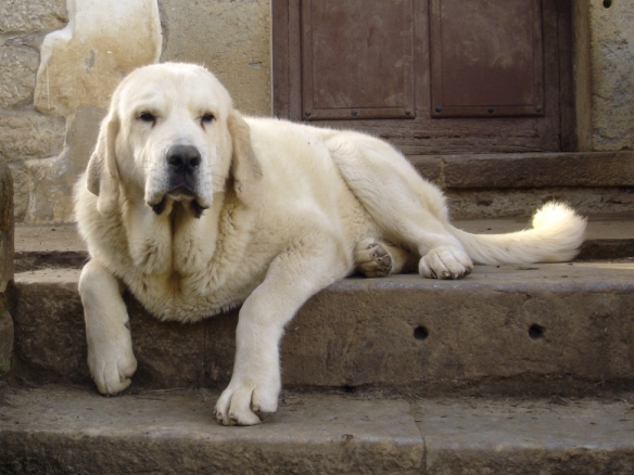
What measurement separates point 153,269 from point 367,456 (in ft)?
3.54

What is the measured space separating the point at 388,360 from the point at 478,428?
0.49 m

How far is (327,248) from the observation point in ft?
9.81

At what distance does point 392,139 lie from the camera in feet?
17.1

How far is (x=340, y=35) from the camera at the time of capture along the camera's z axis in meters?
5.20

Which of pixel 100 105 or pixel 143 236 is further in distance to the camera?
pixel 100 105

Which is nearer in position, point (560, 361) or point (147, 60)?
point (560, 361)

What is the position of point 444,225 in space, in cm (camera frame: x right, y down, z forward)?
(62, -6, 364)

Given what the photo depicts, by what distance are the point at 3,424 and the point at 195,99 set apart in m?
1.26

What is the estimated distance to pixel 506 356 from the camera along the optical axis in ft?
8.84

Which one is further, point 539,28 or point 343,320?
point 539,28

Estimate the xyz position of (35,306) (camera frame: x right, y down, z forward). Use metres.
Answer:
(-1.08, 0.26, 2.87)

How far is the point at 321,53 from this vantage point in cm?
521

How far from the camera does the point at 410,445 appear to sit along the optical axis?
7.19 ft

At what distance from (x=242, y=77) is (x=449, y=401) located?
9.50 ft

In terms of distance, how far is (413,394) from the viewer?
272cm

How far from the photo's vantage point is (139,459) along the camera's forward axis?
2.25 metres

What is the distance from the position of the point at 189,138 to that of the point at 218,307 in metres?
0.65

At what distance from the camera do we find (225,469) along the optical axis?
7.26ft

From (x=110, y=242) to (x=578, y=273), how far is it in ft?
6.05

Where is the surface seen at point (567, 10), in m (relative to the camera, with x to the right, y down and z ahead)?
(1.71, -1.55, 5.11)
